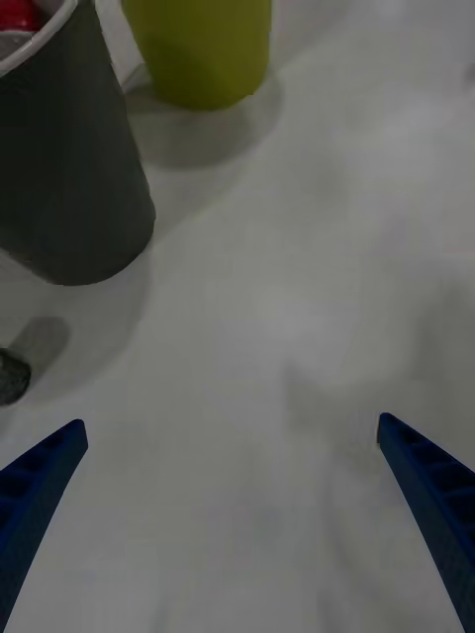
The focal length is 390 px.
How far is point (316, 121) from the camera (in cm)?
46.8
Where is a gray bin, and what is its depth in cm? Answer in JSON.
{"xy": [58, 178], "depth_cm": 27.2}
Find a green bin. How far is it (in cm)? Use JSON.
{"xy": [199, 50], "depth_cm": 41.6}
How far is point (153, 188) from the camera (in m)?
0.450
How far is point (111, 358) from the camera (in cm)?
37.3
